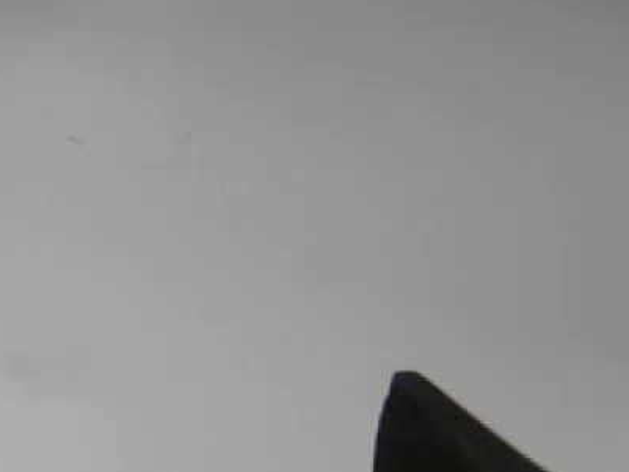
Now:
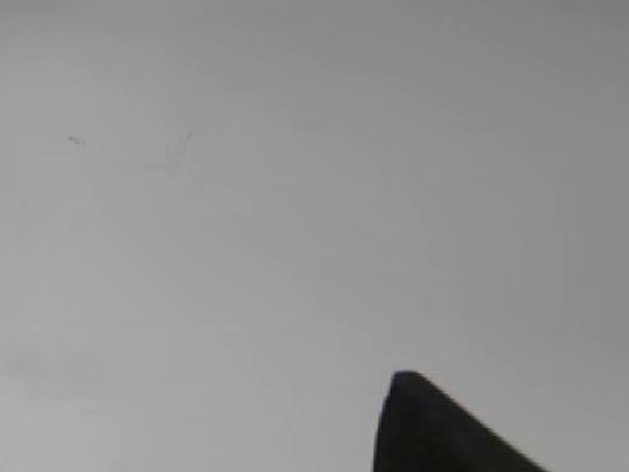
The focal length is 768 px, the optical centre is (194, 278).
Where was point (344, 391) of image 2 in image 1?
[342, 392]
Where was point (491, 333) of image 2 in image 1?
[490, 334]
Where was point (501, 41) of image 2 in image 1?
[500, 41]
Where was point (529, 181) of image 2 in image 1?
[528, 181]
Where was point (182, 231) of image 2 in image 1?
[181, 231]
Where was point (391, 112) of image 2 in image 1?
[390, 112]
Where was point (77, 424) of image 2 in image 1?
[75, 424]
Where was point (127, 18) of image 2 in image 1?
[127, 18]
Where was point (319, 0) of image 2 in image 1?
[318, 0]
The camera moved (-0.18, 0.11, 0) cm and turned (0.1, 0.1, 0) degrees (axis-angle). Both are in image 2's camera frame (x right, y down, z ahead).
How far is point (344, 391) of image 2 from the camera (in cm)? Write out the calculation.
In image 1: (342, 392)
Lens distortion: small
With the camera's turn undone = (342, 392) rotated by (-0.1, -0.1, 0) degrees = (341, 393)
Shift in x = 341 - 344 = -3 px, too small to triangulate
Estimated depth ≈ 37.8 cm
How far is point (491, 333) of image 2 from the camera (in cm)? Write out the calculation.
In image 1: (490, 334)
Lens distortion: small
With the camera's turn undone = (490, 334) rotated by (-0.1, -0.1, 0) degrees = (488, 335)
Shift in x = 488 - 491 = -3 px, too small to triangulate
Estimated depth ≈ 40.4 cm
